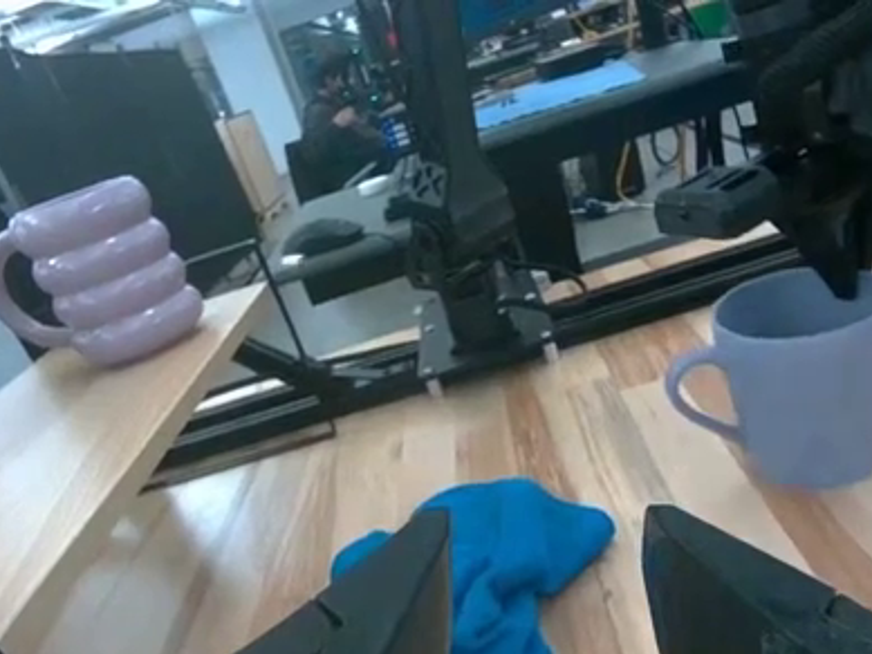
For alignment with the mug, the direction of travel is right.
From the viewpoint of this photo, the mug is 347mm away.
